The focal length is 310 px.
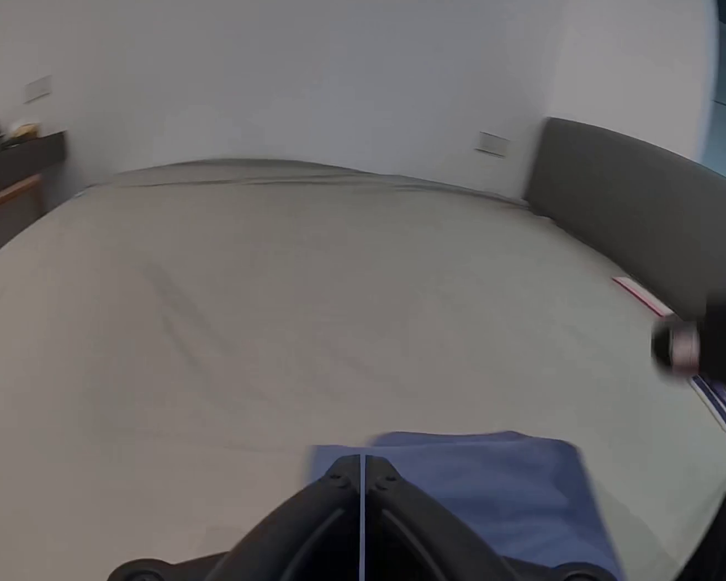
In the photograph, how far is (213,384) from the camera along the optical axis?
0.913 ft

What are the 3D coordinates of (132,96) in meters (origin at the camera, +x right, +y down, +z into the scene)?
(-0.942, -0.832, 0.918)

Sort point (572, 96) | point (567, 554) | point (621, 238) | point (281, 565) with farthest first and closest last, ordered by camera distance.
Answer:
1. point (572, 96)
2. point (621, 238)
3. point (567, 554)
4. point (281, 565)

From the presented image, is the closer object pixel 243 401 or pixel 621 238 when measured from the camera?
pixel 243 401

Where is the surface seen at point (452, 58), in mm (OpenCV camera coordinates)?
(389, -1047, 1134)

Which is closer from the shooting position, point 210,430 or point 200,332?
point 210,430

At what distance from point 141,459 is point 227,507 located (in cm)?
8.8

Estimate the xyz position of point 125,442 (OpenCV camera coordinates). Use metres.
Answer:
(-0.209, 0.126, 0.200)

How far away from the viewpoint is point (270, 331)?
0.359m

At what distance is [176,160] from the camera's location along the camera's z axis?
3.690 feet

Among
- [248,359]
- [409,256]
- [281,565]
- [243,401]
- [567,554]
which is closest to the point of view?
[281,565]

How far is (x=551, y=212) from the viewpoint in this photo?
132.8 cm

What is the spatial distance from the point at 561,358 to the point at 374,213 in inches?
22.81

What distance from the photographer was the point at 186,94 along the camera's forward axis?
0.991 m

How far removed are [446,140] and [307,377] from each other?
1.381 m

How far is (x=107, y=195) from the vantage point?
2.521ft

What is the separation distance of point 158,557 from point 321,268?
44.3cm

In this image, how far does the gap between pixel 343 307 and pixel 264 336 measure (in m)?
0.118

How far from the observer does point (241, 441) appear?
9.15 inches

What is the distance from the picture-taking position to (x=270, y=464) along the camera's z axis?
0.720 ft

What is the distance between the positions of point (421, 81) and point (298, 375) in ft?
4.471

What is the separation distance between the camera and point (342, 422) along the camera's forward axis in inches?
10.57

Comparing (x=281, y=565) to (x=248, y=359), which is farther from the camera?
(x=248, y=359)
